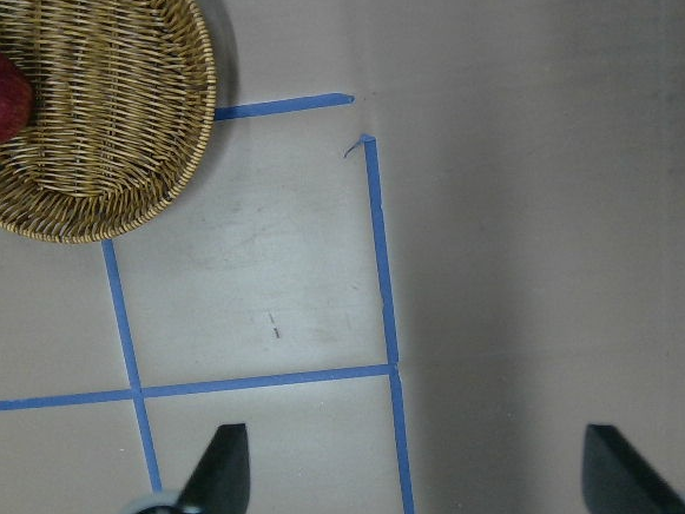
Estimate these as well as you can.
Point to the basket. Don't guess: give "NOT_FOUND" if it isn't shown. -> (107, 119)
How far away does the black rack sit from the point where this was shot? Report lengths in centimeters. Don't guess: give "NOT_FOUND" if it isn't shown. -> NOT_FOUND
